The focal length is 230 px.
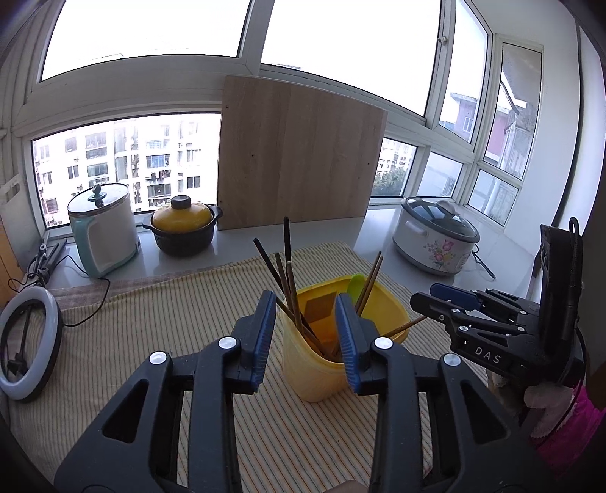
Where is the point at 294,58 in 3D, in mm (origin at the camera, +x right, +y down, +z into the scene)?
(-27, -558, 559)

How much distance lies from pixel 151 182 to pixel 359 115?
2.179 feet

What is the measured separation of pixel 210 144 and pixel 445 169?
4.737 feet

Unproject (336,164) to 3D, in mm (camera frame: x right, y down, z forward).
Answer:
(104, -239, 712)

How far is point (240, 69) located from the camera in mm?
455

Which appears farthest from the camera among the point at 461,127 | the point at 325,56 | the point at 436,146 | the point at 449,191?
the point at 449,191

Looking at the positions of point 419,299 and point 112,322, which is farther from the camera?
point 112,322

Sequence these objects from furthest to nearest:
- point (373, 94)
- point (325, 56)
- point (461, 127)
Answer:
1. point (461, 127)
2. point (373, 94)
3. point (325, 56)

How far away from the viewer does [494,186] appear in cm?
131.3

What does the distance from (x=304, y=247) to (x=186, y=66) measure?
22.24 inches

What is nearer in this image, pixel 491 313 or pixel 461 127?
pixel 491 313

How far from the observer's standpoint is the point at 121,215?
1.235 ft

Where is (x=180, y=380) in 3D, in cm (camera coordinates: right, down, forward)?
(-4.3, 5.0, 6.3)

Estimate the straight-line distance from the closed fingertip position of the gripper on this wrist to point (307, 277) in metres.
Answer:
0.380

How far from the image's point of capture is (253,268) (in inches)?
19.55

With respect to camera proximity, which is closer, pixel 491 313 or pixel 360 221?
pixel 491 313

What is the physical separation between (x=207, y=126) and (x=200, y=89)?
0.128 meters

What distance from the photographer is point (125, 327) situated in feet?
0.949

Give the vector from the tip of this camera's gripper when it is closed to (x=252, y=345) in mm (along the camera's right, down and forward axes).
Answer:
(-18, 4, -52)

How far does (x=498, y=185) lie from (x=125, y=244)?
2.100 metres

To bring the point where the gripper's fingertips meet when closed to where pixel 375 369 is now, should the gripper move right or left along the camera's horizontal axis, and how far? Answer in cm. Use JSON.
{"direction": "right", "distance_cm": 2.4}

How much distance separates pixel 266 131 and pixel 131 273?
1.550ft

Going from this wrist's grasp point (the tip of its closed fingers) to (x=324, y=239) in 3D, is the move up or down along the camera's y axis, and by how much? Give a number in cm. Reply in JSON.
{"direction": "up", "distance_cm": 3.8}

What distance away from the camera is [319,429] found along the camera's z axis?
233mm

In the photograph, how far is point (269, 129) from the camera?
553 millimetres

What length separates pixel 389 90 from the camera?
0.789 metres

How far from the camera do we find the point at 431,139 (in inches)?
37.95
